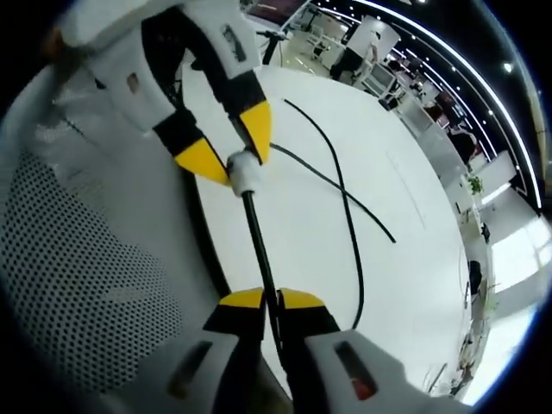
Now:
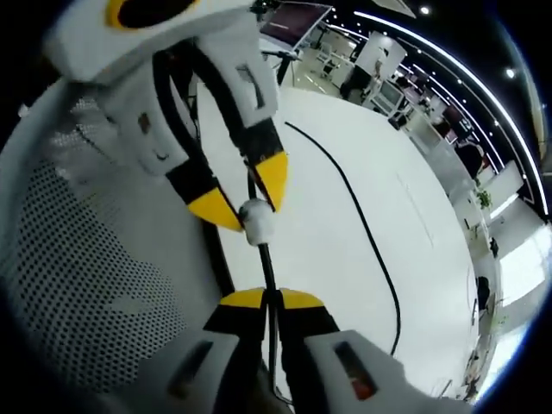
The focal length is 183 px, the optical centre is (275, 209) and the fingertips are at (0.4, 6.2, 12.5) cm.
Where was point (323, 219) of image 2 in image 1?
[310, 194]
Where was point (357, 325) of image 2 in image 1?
[346, 308]
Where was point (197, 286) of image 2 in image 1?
[185, 268]
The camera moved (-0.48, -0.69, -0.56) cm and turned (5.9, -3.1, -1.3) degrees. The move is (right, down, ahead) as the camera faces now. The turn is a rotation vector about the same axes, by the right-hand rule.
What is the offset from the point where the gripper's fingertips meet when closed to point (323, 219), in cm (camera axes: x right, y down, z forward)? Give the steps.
Match in image 1: (310, 194)
Lens distortion: small
Without the rotation = (310, 194) rotated by (-5.9, 3.1, 1.3) degrees = (320, 214)
Disparity in y = 214 − 219 = -5 px, too small to triangulate
Depth ≈ 31.1 cm
Right of the camera ≈ 8.4 cm
Down from the camera ≈ 1.8 cm
From the fingertips = (right, down, depth) − fingertips = (8.4, 1.8, 31.1) − (0.4, 6.2, 12.5) = (8.0, -4.4, 18.6) cm
Between the fingers? no
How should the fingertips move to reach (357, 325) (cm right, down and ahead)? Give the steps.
Match in image 1: (346, 308)
Lens distortion: too large to triangulate
Depth ≈ 23.2 cm
Right of the camera ≈ 13.4 cm
Down from the camera ≈ 19.1 cm
From the fingertips = (right, down, depth) − fingertips = (13.4, 19.1, 23.2) − (0.4, 6.2, 12.5) = (13.0, 12.9, 10.7) cm
Between the fingers? no
